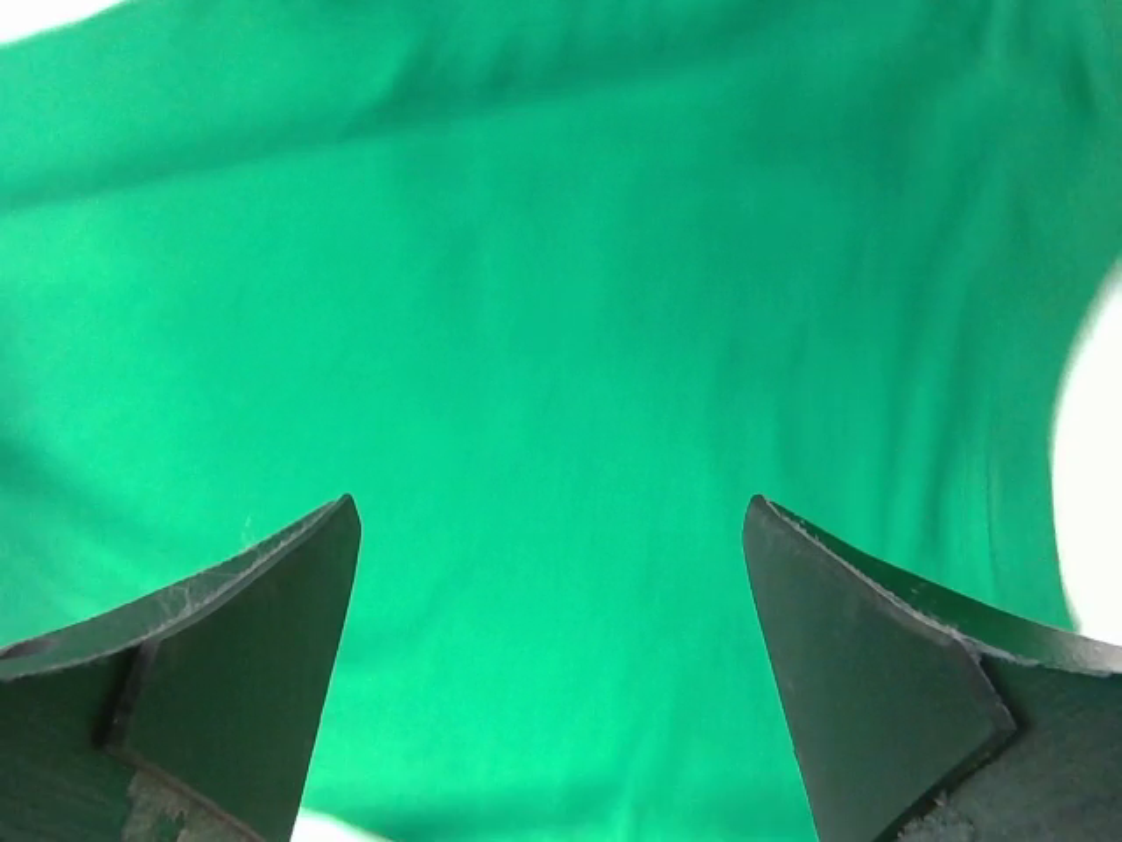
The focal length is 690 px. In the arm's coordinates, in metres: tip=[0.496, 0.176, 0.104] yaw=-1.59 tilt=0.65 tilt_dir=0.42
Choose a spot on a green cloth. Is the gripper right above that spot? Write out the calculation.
Green cloth: at (551, 279)
Where the gripper would land: (634, 412)
Offset right in the picture ~ -0.029 m
Offset up in the picture ~ 0.043 m
Picture right, in the arm's axes = (cos(yaw), sin(yaw)) = (cos(-1.59), sin(-1.59)) = (-0.019, -1.000)
Picture up, in the arm's axes = (-sin(yaw), cos(yaw)) = (1.000, -0.019)
Move = offset right * picture right + offset up * picture up = -0.029 * (-0.019, -1.000) + 0.043 * (1.000, -0.019) = (0.044, 0.028) m
New position = tip + move = (0.496, 0.176) + (0.044, 0.028) = (0.540, 0.204) m
Length of the move = sqrt(0.044**2 + 0.028**2) = 0.052 m
Lined up (within 0.02 m)? 0.052 >= 0.02, so no
